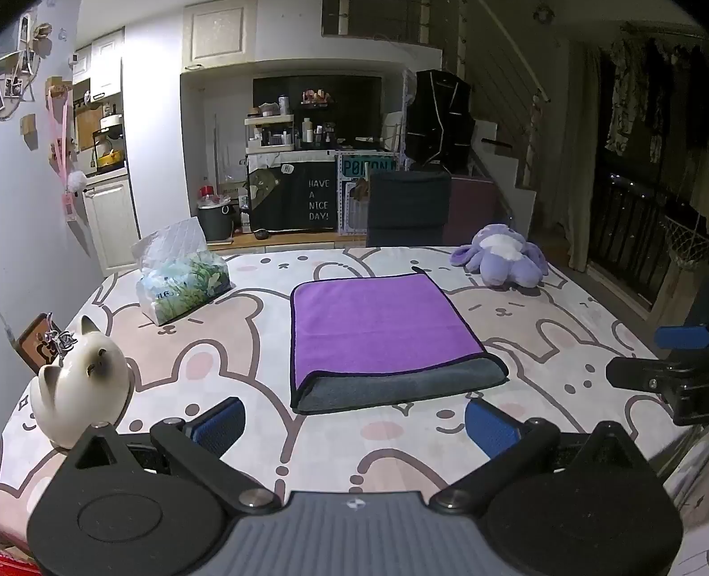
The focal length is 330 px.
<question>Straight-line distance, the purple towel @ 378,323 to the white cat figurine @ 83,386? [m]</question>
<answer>About 0.456 meters</answer>
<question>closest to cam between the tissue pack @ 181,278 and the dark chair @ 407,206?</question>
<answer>The tissue pack</answer>
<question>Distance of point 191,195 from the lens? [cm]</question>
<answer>About 209.3 centimeters</answer>
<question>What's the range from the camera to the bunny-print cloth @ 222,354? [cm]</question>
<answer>About 47.9 centimeters</answer>
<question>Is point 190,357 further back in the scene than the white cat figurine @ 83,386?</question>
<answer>Yes</answer>
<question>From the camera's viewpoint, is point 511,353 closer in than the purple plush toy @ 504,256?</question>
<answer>Yes</answer>
